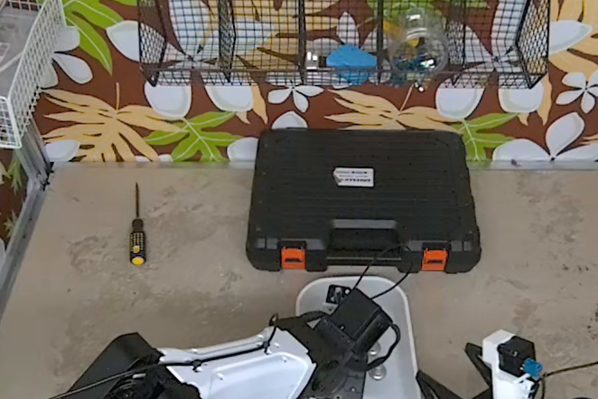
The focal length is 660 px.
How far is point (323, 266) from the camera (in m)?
1.08
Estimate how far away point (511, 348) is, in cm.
68.0
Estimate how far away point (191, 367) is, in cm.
54.0
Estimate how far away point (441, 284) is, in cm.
106.5
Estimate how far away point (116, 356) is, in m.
0.52
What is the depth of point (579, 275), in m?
1.09
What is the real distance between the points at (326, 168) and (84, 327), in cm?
46.7
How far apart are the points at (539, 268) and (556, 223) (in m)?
0.10
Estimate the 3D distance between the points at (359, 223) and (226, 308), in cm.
25.0
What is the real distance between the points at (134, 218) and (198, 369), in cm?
65.7
